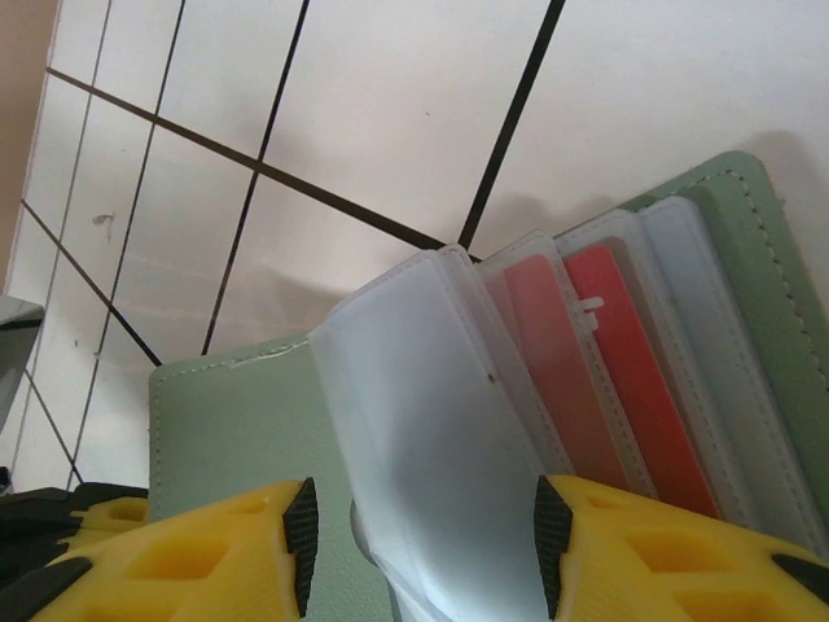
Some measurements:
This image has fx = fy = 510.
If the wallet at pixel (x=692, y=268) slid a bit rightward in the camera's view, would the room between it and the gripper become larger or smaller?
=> larger
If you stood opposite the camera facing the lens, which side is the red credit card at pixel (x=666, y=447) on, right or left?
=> left
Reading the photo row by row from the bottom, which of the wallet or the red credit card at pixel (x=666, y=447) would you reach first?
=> the red credit card
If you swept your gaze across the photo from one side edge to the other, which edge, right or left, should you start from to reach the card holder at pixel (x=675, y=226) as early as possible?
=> right
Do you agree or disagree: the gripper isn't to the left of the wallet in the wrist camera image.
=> disagree
